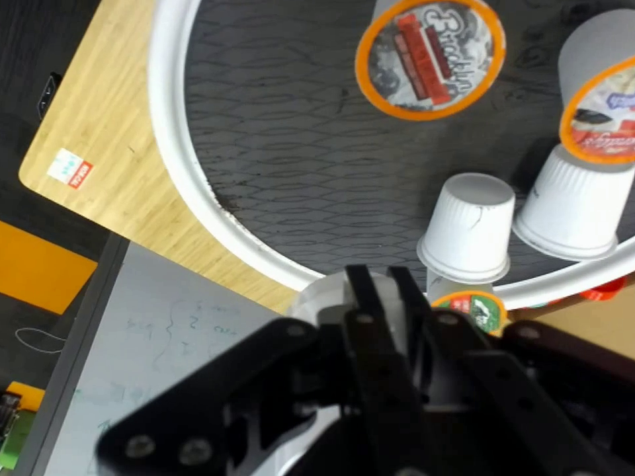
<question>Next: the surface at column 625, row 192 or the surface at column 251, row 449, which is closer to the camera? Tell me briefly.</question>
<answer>The surface at column 251, row 449.</answer>
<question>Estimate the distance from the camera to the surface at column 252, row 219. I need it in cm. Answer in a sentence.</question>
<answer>Its depth is about 31.3 centimetres.</answer>
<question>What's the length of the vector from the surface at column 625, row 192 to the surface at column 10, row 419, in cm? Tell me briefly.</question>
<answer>Around 480.9 centimetres, point to point.</answer>
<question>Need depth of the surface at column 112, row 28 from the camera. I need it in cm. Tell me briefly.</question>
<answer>Close to 41.0 centimetres.</answer>
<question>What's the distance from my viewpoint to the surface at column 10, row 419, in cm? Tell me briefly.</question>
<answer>390.6 centimetres.</answer>
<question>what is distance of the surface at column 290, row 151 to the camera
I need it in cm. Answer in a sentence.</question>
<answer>Its depth is about 27.0 centimetres.</answer>
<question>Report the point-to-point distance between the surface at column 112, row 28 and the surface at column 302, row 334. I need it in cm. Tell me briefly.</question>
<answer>Just about 39.6 centimetres.</answer>
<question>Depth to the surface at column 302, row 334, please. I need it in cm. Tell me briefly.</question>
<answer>11.9 centimetres.</answer>
